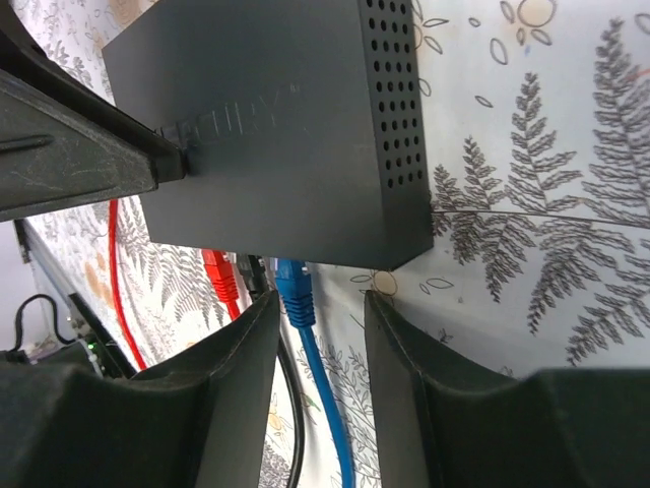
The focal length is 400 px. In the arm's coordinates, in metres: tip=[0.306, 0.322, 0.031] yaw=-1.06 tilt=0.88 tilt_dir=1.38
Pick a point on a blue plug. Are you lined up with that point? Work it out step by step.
Blue plug: at (295, 288)
Where the gripper would land if lowered vertically: (347, 287)
Offset right in the image ≈ -0.013 m
Offset up in the image ≈ 0.002 m
Image right, in the arm's axes = (cos(yaw), sin(yaw)) = (cos(-1.06), sin(-1.06)) = (0.489, -0.872)
Image up, in the arm's axes = (-sin(yaw), cos(yaw)) = (0.872, 0.489)
Move = offset right * image right + offset up * image up = -0.013 * (0.489, -0.872) + 0.002 * (0.872, 0.489) = (-0.005, 0.012) m
New position = tip + move = (0.306, 0.322) + (-0.005, 0.012) = (0.301, 0.334) m
Length of the move = sqrt((-0.005)^2 + 0.012^2) = 0.013 m
Lined up (within 0.02 m)? 0.013 < 0.02, so yes
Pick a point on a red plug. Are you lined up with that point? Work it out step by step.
Red plug: at (218, 272)
Where the gripper would land if lowered vertically: (347, 287)
Offset right in the image ≈ -0.068 m
Offset up in the image ≈ -0.008 m, after correcting for the viewing angle (in raw pixels, the point is above the landing spot)
Image right, in the arm's axes = (cos(yaw), sin(yaw)) = (cos(-1.06), sin(-1.06)) = (0.489, -0.872)
Image up, in the arm's axes = (-sin(yaw), cos(yaw)) = (0.872, 0.489)
Move = offset right * image right + offset up * image up = -0.068 * (0.489, -0.872) + (-0.008) * (0.872, 0.489) = (-0.040, 0.055) m
New position = tip + move = (0.306, 0.322) + (-0.040, 0.055) = (0.266, 0.377) m
Length of the move = sqrt((-0.040)^2 + 0.055^2) = 0.068 m
Lined up (within 0.02 m)? 0.068 >= 0.02, so no
